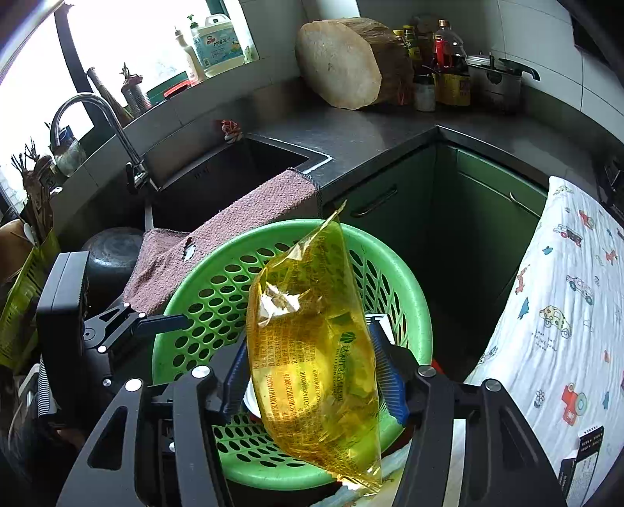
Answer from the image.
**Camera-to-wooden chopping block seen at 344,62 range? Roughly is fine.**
approximately 18 in

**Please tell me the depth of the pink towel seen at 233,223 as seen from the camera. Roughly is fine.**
approximately 14 in

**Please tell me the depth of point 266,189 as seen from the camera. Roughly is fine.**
approximately 15 in

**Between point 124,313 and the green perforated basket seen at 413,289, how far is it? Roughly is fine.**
approximately 11 in

